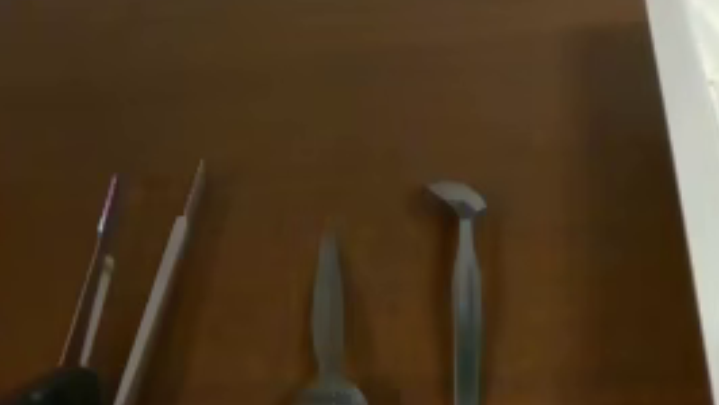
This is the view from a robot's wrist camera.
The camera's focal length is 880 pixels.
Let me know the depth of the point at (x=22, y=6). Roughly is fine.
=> Roughly 26 in from the viewpoint.
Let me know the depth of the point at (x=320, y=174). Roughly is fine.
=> Roughly 16 in from the viewpoint.
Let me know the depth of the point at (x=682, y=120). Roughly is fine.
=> Roughly 12 in from the viewpoint.
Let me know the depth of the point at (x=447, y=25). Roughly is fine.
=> Roughly 20 in from the viewpoint.
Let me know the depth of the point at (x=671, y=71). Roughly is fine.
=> Roughly 13 in from the viewpoint.
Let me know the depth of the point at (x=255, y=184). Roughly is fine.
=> Roughly 17 in from the viewpoint.
